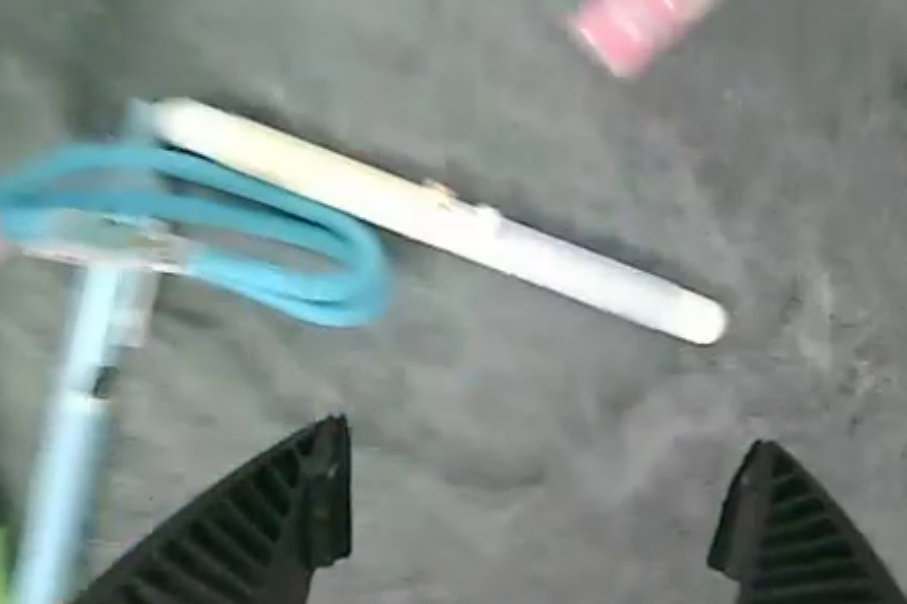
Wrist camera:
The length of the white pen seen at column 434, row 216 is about 15 cm.
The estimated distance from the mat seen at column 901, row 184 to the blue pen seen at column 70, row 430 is 22 cm.
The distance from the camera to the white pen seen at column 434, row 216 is 22 cm.
